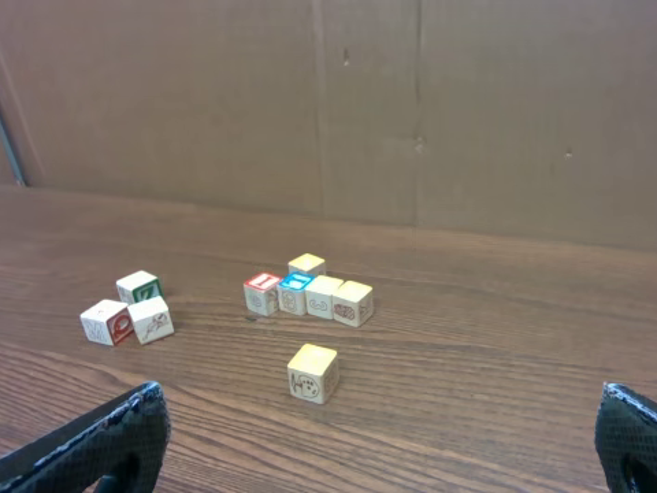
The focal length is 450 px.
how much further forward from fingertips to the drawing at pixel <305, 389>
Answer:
19.3 cm.
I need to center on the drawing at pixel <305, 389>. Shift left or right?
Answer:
Left.
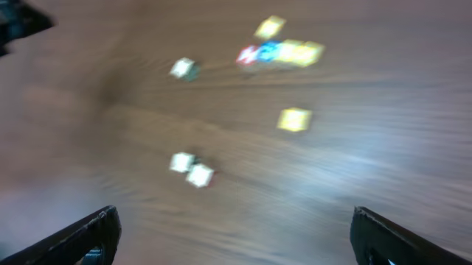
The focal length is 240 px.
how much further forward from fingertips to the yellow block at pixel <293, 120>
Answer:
25.3 cm.
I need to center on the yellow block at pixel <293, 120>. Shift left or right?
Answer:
Right.
